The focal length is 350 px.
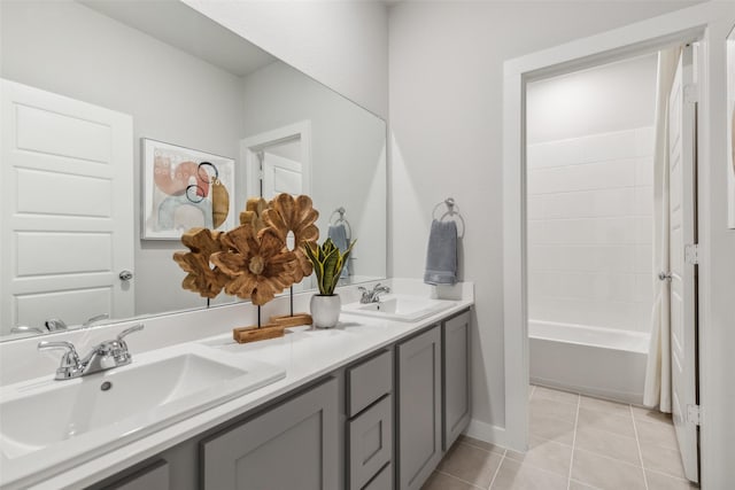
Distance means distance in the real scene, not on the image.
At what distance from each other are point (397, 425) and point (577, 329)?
7.83 ft

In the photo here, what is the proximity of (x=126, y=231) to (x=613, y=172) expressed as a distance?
3.38 meters

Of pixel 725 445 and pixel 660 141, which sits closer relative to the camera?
pixel 725 445

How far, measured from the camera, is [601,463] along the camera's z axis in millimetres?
1749

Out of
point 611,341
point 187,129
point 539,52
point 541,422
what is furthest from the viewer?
point 611,341

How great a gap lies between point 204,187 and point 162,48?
453 millimetres

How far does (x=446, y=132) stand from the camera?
2084mm

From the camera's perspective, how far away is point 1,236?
31.9 inches

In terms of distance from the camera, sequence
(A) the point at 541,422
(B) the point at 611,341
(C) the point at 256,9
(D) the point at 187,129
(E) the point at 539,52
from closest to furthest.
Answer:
1. (D) the point at 187,129
2. (C) the point at 256,9
3. (E) the point at 539,52
4. (A) the point at 541,422
5. (B) the point at 611,341

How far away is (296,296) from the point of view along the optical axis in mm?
1597

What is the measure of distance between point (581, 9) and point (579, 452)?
2218 mm

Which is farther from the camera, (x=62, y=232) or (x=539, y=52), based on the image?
(x=539, y=52)

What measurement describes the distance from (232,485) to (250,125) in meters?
1.18

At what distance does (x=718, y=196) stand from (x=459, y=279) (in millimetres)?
1138

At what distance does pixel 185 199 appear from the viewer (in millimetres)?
1188

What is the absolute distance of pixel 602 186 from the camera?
2963 mm

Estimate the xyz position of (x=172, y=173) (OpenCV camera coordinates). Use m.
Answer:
(-0.64, -0.23, 1.15)

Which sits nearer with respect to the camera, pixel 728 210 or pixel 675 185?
pixel 728 210

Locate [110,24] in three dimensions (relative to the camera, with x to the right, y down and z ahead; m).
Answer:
(-0.74, -0.63, 1.01)

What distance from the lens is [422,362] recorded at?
4.76 feet

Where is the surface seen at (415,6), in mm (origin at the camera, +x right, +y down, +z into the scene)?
(298, -1493, 2205)

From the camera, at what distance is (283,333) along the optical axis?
130cm

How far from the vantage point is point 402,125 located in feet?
7.43
